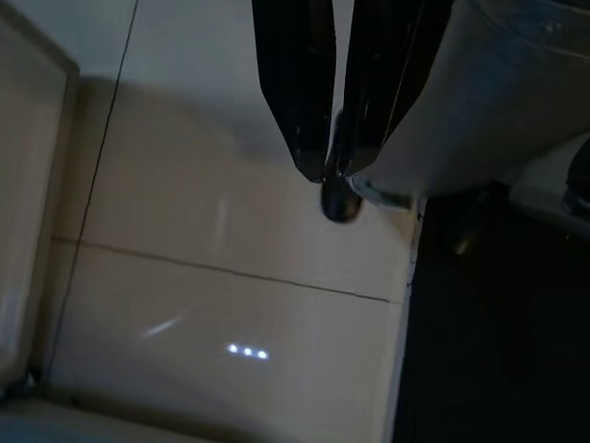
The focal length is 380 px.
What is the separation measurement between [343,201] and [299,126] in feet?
1.784

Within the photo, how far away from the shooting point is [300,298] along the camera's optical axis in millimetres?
614

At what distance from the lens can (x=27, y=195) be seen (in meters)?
0.526

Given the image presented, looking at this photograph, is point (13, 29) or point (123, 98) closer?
point (13, 29)

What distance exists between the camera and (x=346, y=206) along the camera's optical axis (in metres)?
0.620

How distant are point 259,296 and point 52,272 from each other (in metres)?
0.340

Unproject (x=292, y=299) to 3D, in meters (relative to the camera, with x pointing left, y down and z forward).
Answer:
(0.005, 0.128, 0.614)

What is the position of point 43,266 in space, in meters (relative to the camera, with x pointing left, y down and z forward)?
(0.385, 0.069, 0.570)

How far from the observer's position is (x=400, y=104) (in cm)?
7.7

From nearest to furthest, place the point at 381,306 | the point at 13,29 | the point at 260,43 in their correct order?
the point at 260,43 < the point at 13,29 < the point at 381,306

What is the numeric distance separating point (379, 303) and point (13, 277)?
0.545 m

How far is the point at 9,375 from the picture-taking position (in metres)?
0.544

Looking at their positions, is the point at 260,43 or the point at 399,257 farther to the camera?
the point at 399,257

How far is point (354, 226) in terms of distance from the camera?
621 millimetres

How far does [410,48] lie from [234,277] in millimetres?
578

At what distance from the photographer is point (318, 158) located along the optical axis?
0.295ft

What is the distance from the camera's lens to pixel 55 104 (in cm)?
55.2

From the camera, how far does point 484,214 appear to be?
59.6 centimetres

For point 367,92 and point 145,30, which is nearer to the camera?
point 367,92

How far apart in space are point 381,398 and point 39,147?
636 millimetres

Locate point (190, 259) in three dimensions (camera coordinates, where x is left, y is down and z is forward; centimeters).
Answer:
(17.3, 6.2, 62.2)

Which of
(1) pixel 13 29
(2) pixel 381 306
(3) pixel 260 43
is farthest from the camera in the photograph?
(2) pixel 381 306

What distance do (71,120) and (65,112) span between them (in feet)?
0.055
